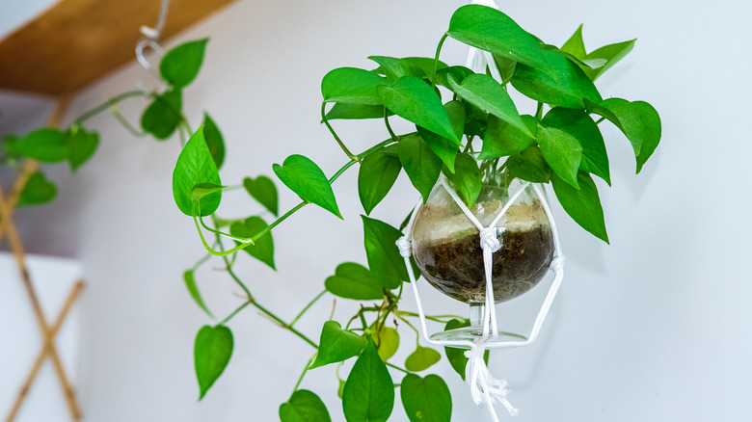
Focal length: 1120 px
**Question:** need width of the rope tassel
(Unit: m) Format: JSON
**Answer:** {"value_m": 0.032}

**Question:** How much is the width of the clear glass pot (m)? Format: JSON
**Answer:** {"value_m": 0.123}

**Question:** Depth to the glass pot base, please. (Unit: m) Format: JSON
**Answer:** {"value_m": 0.969}

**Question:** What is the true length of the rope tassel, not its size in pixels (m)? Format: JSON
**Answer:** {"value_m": 0.067}

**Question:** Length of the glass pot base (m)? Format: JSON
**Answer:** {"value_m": 0.083}

